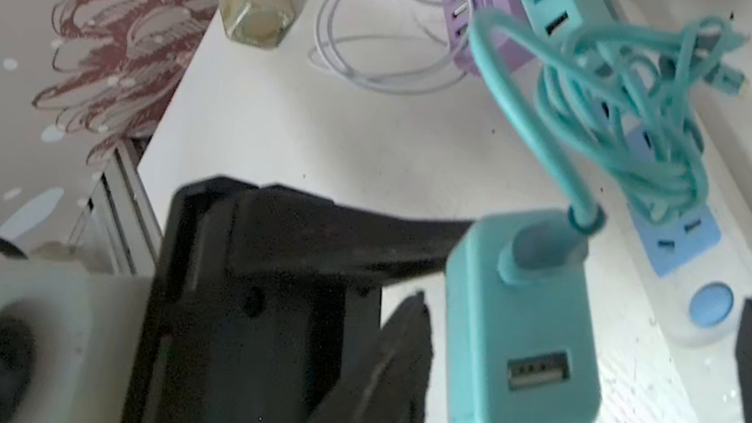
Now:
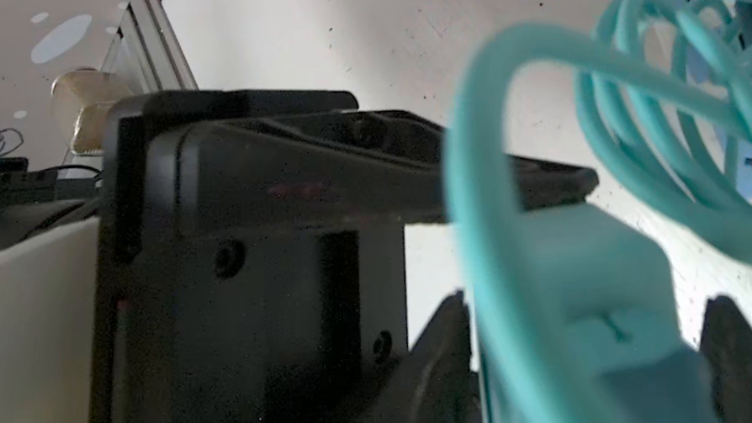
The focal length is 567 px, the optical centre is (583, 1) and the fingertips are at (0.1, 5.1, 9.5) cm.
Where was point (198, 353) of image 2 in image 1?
[221, 378]
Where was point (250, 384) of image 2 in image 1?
[254, 412]
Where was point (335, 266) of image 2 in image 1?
[322, 333]
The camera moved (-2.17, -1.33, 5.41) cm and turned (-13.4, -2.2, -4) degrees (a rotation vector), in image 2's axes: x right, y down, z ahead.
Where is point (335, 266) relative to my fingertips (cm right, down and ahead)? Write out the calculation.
Same point in image 1: (322, 333)
Lens distortion: small
Without the rotation = (322, 333) rotated by (13.4, 2.2, 4) degrees = (355, 155)
Disparity in y = 155 - 266 = -111 px
Pixels from centre = 155 - 1 = 154 px
Depth = (focal length × move down - pixels from centre × move ahead) / disparity = (567 × (-1.33) - 154 × 5.41) / (-111) = (-754.11 - 833.14) / (-111) = -1587.25 / (-111) = 14.3 cm
Right of the camera ≈ -6.3 cm
Down from the camera ≈ 6.2 cm
Offset = (right, down, depth) - fingertips = (-6.3, 6.2, 14.3) - (0.1, 5.1, 9.5) = (-6.4, 1.1, 4.8) cm
Would closing now pinch that exact spot? no
